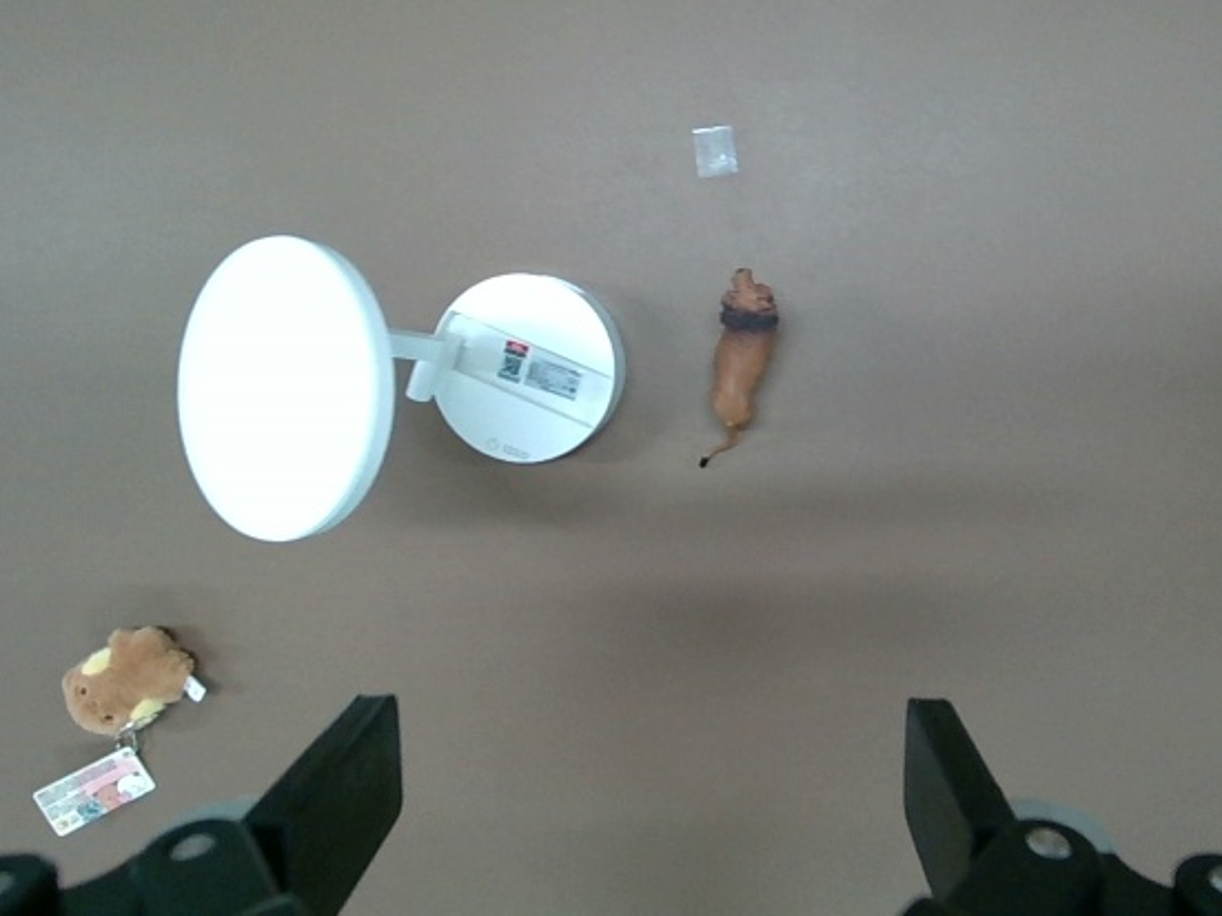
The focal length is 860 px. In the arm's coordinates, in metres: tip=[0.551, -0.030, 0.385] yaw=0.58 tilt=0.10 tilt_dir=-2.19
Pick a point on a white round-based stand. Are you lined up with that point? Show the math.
White round-based stand: pixel (291, 349)
Where the gripper would land: (752, 412)
Offset right in the image ≈ -0.161 m
Offset up in the image ≈ 0.061 m
Image right, in the arm's axes = (cos(yaw), sin(yaw)) = (cos(0.58), sin(0.58)) = (0.836, 0.548)
Image up, in the arm's axes = (-sin(yaw), cos(yaw)) = (-0.548, 0.836)
Move = offset right × image right + offset up × image up = -0.161 × (0.836, 0.548) + 0.061 × (-0.548, 0.836) = (-0.168, -0.037) m
Goal = tip + move = (0.551, -0.030) + (-0.168, -0.037) = (0.383, -0.067) m
Distance to move = √((-0.168)² + (-0.037)²) = 0.172 m
Lined up (within 0.02 m)? 0.172 ≥ 0.02, so no
